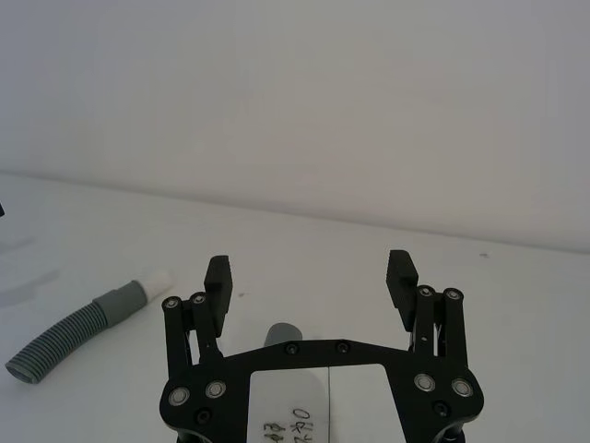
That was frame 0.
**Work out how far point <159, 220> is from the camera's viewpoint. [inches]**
18.1

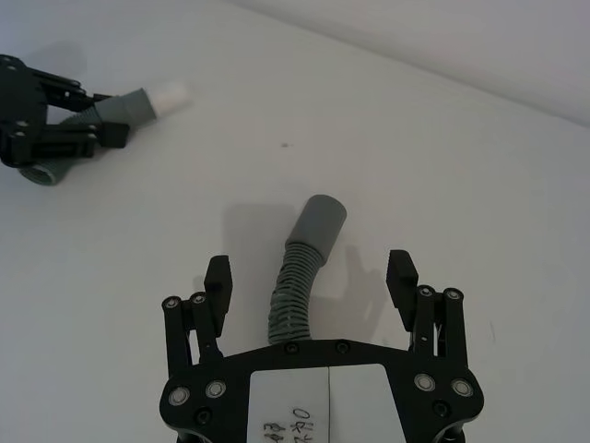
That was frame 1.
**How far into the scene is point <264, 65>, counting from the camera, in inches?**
13.4

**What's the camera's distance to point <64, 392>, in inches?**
7.2

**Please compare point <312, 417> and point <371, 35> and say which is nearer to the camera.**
point <312, 417>

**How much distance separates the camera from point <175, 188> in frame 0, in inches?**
20.0

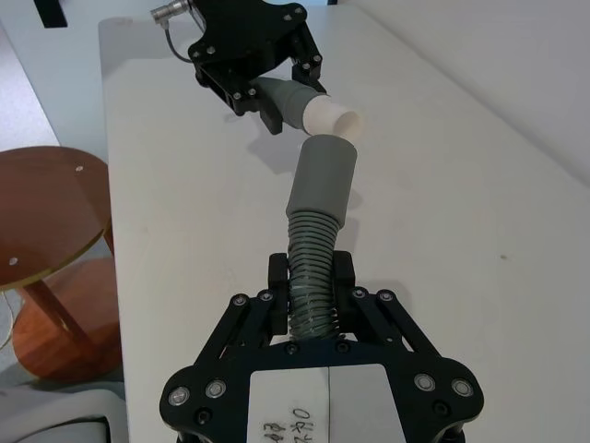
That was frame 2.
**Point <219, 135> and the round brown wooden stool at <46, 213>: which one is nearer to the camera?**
point <219, 135>

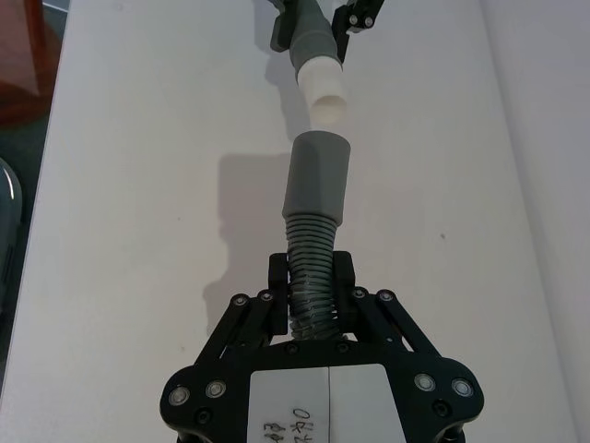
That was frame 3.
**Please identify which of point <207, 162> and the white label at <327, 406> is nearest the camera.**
white label at <327, 406>

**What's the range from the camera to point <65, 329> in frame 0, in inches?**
10.9

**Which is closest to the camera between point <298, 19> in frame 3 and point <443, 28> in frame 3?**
point <298, 19> in frame 3

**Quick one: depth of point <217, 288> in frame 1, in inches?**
6.1

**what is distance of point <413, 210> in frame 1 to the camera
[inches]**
10.2

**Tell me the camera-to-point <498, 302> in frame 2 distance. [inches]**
12.1

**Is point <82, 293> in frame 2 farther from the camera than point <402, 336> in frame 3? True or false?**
true

